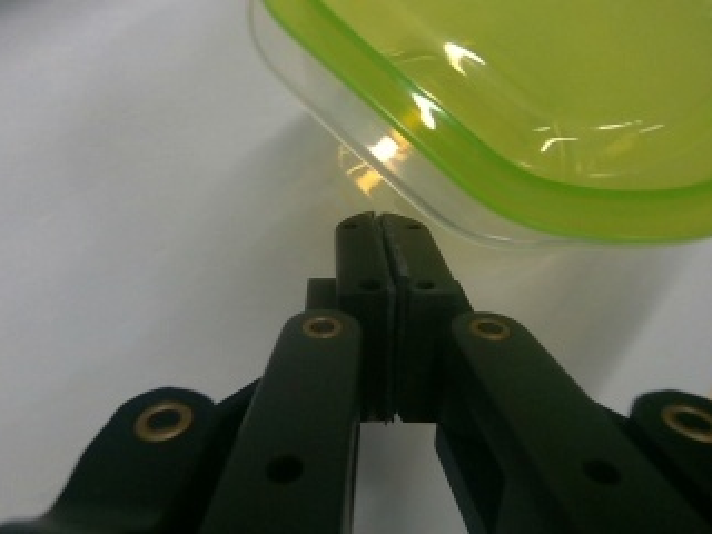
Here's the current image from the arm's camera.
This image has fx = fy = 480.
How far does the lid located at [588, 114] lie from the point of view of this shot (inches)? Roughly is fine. 6
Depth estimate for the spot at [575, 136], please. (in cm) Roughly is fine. 15
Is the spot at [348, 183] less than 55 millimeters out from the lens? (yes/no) No
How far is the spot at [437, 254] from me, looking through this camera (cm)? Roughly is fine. 10
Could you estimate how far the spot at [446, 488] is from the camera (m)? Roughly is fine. 0.11
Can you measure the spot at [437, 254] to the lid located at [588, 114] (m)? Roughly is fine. 0.09
